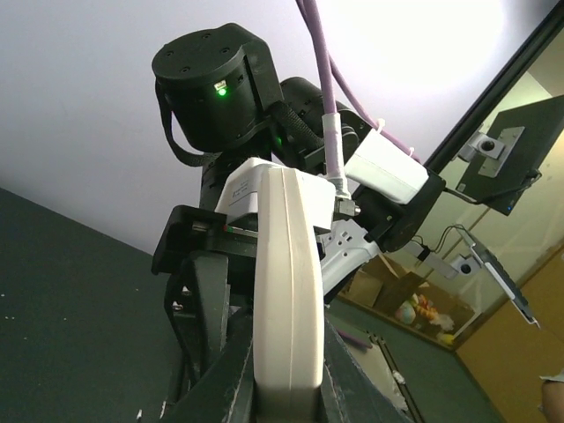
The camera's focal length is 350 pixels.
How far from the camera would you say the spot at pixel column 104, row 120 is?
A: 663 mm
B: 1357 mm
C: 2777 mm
A: 663 mm

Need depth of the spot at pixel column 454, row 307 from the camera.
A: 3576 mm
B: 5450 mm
A: 3576 mm

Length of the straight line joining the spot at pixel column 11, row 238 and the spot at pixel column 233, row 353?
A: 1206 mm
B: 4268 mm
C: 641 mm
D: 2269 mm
C: 641 mm

